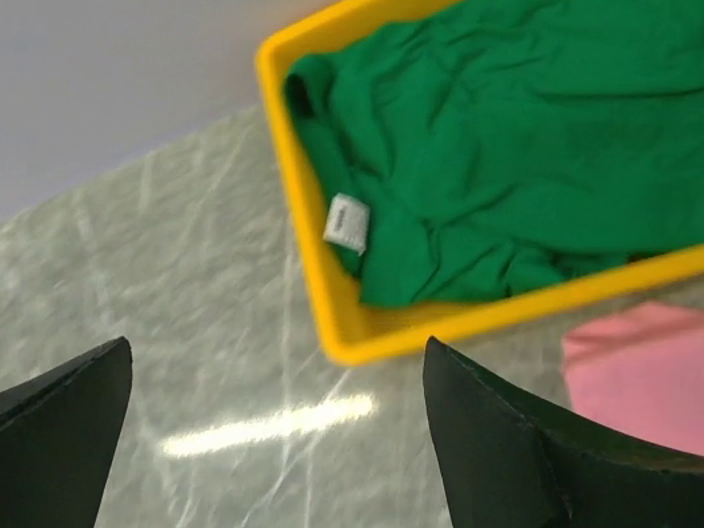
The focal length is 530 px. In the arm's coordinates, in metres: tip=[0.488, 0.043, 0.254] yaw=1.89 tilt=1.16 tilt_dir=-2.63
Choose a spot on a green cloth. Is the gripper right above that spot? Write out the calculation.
Green cloth: at (518, 132)
Spot straight below the gripper: (425, 393)
Gap right in the image ~ 0.074 m
Gap up in the image ~ 0.164 m
Image right, in the arm's axes = (cos(yaw), sin(yaw)) = (cos(1.89), sin(1.89)) = (-0.314, 0.949)
Image up, in the arm's axes = (-sin(yaw), cos(yaw)) = (-0.949, -0.314)
Move = gap right * image right + gap up * image up = 0.074 * (-0.314, 0.949) + 0.164 * (-0.949, -0.314) = (-0.179, 0.019) m
Goal = tip + move = (0.488, 0.043) + (-0.179, 0.019) = (0.309, 0.062) m
Distance to move = sqrt((-0.179)**2 + 0.019**2) = 0.180 m
Lined up (within 0.02 m)? 0.180 >= 0.02, so no
